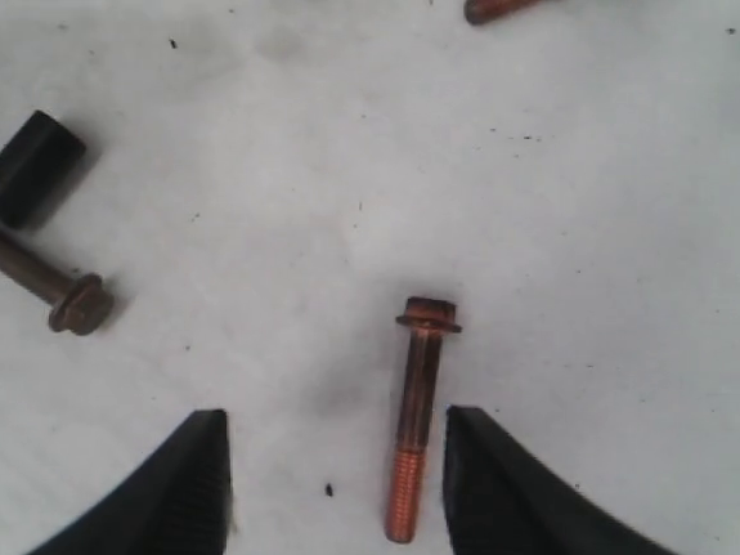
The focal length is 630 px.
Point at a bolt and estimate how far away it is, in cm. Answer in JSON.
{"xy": [421, 412], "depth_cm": 19.2}
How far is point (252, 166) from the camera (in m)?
0.203
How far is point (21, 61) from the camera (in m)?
0.200
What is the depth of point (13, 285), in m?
0.195
